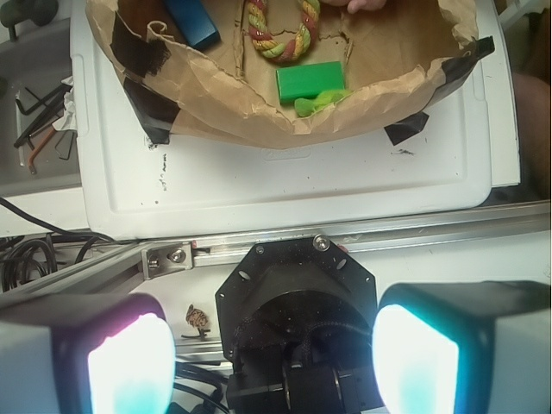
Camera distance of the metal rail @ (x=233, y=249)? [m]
Approximately 0.299 m.

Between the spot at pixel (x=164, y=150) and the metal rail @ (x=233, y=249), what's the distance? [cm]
Approximately 12.5 cm.

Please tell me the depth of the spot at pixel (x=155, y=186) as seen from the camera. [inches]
Approximately 11.6 in.

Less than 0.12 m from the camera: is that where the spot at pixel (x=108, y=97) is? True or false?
False.

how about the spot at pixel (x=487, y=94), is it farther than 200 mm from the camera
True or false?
True.

